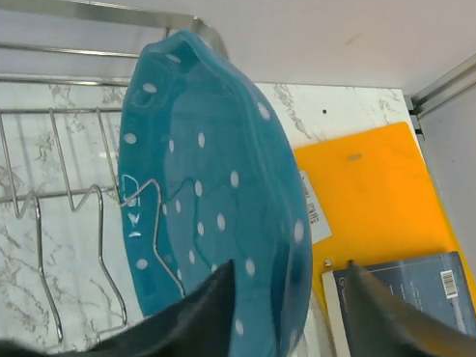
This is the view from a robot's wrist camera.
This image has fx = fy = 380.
**Question:** Which vertical edge of the picture, right or left, is furthest from the rack at (75, 172)?
**Answer:** right

**Question:** If this image were split down the middle into two tiles, which tile would lack the dark blue book at (431, 283), right or left?
**Answer:** left

